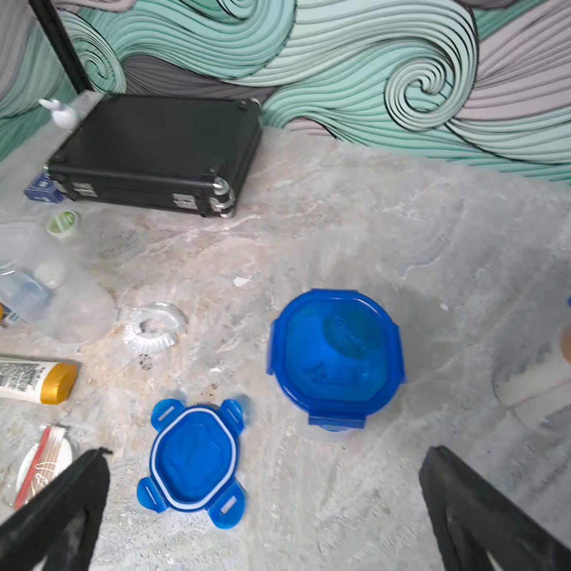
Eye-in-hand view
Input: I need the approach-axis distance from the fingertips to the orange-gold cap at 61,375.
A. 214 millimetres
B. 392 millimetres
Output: A.
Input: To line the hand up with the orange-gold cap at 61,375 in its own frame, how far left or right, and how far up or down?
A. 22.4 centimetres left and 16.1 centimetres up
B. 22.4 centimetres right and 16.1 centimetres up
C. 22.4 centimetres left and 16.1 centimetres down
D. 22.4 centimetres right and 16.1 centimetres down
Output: C.
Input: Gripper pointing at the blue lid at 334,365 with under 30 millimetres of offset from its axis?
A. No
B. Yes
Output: A.
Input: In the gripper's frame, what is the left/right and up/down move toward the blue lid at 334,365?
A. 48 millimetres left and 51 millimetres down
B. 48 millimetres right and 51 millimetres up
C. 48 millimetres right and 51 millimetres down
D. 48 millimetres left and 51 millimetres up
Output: C.
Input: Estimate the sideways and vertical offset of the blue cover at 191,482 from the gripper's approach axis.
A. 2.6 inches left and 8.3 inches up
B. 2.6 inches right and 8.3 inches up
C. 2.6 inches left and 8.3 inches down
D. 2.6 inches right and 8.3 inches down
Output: C.
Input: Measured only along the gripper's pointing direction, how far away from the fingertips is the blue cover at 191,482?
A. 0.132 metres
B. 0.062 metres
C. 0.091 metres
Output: A.
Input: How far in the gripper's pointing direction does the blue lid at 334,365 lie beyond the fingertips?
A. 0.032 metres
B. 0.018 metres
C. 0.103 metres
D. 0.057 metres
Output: C.
